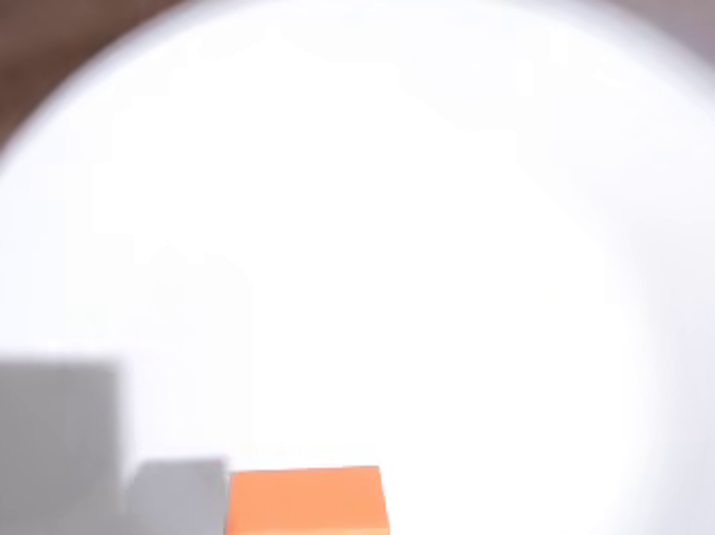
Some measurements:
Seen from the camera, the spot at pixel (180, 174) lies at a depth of 178 millimeters.
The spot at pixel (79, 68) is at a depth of 200 millimeters.
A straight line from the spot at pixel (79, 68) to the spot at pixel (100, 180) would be 42 millimeters long.
